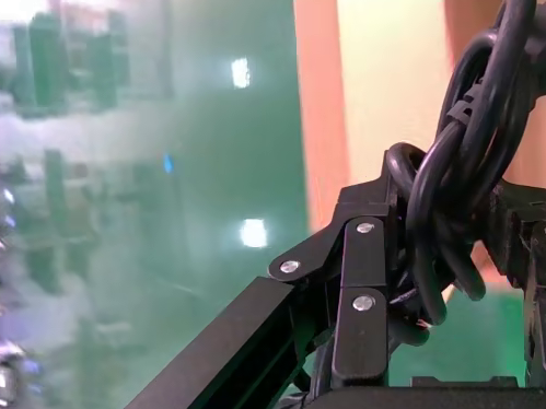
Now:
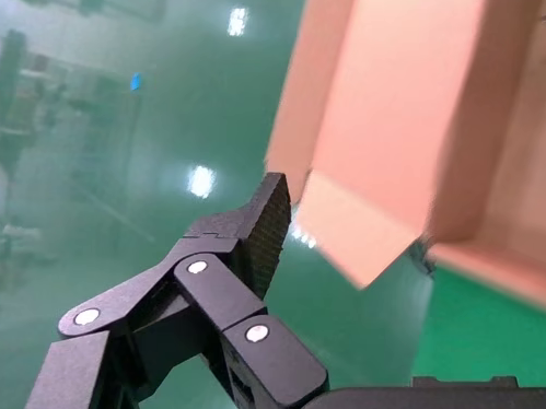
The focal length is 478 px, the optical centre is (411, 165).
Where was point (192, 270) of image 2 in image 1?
on the gripper
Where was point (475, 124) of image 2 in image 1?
hidden
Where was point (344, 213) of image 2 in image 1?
hidden
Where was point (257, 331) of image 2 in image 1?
on the gripper
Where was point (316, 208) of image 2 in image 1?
hidden
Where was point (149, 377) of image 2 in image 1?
on the gripper
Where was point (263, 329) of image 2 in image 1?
on the gripper
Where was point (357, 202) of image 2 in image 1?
hidden
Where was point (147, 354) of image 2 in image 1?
on the gripper
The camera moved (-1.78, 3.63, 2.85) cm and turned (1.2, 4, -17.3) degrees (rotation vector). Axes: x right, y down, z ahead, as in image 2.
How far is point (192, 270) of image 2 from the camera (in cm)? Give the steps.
Same point in image 1: it moves with the camera, so can't triangulate
Depth ≈ 10.4 cm
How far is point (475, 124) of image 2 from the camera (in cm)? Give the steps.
Same point in image 1: hidden, so can't triangulate
Depth ≈ 29.3 cm
